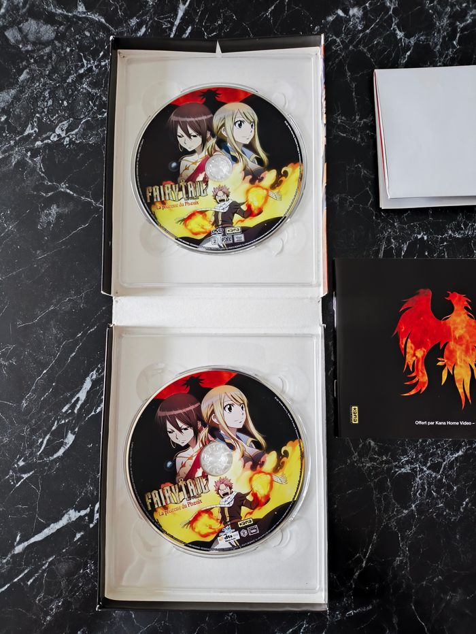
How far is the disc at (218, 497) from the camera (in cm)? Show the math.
Opposite edges: (215, 368), (215, 552)
Actual size ≈ 12.3 cm
Size in pixels = 552 − 368 = 184 px
Focal length ≈ 460 px
Distance from the camera = focal length × actual size ÷ size in pixels = 460 × 12.3 ÷ 184 = 30.8 cm
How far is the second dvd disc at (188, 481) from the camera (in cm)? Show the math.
Opposite edges: (218, 368), (218, 553)
Actual size ≈ 12.4 cm
Size in pixels = 553 − 368 = 185 px
Distance from the camera = focal length × actual size ÷ size in pixels = 460 × 12.4 ÷ 185 = 30.8 cm
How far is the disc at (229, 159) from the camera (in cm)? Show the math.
Opposite edges: (135, 169), (302, 169)
Actual size ≈ 11.8 cm
Size in pixels = 302 − 135 = 167 px
Distance from the camera = focal length × actual size ÷ size in pixels = 460 × 11.8 ÷ 167 = 32.5 cm
